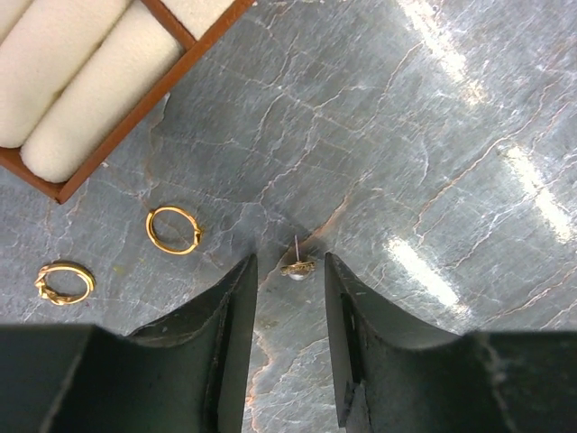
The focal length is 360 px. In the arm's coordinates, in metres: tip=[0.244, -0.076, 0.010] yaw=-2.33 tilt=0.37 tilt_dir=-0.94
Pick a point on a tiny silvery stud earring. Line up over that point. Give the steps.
Tiny silvery stud earring: at (299, 270)
Going straight down, the gripper lands at: (290, 262)
Offset right in the image ≈ 0.004 m
Offset up in the image ≈ -0.003 m
Image right, in the arm's axes = (cos(yaw), sin(yaw)) = (cos(-2.33), sin(-2.33)) = (-0.688, -0.725)
Image up, in the arm's axes = (-sin(yaw), cos(yaw)) = (0.725, -0.688)
Move = offset right × image right + offset up × image up = 0.004 × (-0.688, -0.725) + (-0.003) × (0.725, -0.688) = (-0.005, -0.001) m
Target = tip + move = (0.244, -0.076) + (-0.005, -0.001) = (0.239, -0.077) m
Distance to move = √((-0.005)² + (-0.001)²) = 0.005 m
Lined up before the move (within 0.02 m)? 0.005 < 0.02, so yes
